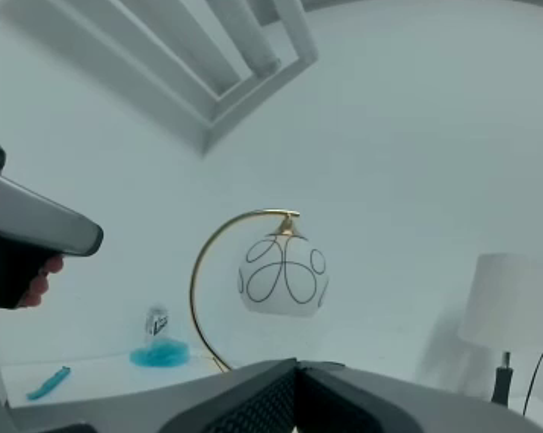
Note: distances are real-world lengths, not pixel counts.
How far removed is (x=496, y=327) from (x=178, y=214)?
98.8 cm

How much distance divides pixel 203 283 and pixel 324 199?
524mm

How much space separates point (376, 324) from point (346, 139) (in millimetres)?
586

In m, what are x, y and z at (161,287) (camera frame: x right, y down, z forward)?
(-0.399, 0.248, 0.768)

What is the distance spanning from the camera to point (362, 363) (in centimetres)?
50.0

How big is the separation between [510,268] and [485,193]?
33.3cm

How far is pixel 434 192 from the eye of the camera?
55.5 centimetres

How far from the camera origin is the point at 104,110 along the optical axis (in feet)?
2.097

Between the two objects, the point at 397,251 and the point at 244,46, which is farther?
the point at 244,46

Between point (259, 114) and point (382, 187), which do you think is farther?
point (259, 114)

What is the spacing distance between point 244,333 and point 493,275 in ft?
2.237

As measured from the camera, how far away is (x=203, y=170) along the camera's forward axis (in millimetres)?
991

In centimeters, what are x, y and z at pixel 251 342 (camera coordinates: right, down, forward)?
(-6.9, 39.6, 65.7)

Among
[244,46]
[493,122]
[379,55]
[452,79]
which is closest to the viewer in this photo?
[493,122]

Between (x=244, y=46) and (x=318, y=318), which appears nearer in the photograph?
(x=318, y=318)

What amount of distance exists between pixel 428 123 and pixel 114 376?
45.56 inches

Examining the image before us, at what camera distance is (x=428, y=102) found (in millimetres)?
641

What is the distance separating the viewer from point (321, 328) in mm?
580

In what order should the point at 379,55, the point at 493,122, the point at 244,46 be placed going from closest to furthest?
the point at 493,122 < the point at 379,55 < the point at 244,46

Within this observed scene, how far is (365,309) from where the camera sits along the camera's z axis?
54.5 centimetres

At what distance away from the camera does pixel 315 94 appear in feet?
2.791

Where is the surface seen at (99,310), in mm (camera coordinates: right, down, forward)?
(-516, 261, 567)

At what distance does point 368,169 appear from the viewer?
26.14 inches
